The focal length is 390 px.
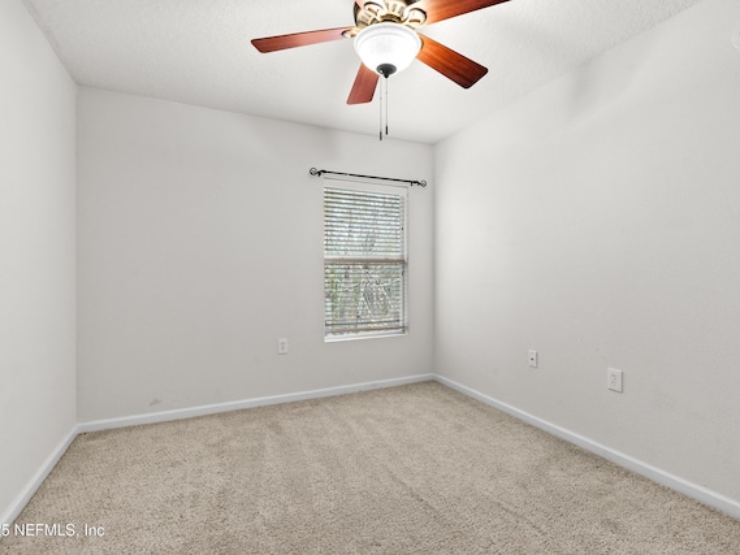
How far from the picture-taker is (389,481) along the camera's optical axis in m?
2.04

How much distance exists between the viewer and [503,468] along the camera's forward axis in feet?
7.05

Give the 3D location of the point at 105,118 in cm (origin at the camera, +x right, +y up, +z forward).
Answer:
(-181, 109, 275)

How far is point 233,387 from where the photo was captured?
10.3 feet

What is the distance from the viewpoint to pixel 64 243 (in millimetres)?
2463

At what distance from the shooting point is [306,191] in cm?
336

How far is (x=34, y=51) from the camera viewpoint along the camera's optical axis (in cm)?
203

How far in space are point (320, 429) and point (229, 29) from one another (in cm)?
245

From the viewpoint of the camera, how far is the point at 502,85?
265 cm

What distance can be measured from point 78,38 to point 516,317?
3193 millimetres

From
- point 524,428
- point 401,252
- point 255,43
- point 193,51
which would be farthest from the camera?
point 401,252

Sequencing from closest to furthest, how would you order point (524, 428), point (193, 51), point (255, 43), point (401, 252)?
point (255, 43)
point (193, 51)
point (524, 428)
point (401, 252)

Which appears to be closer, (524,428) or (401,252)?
(524,428)

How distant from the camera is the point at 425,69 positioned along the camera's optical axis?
2452 mm

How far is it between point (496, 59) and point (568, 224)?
1.10m

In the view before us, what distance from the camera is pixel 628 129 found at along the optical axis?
2127 millimetres

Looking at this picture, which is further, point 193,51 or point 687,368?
point 193,51

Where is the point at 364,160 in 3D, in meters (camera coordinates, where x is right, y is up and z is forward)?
(-0.04, 1.06, 3.58)

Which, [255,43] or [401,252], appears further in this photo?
[401,252]

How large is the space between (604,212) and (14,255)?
3005 mm

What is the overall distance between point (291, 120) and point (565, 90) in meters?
2.05

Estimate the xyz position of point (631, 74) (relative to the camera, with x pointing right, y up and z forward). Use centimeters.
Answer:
(143, 110, 212)

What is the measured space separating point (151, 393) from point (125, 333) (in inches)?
18.5
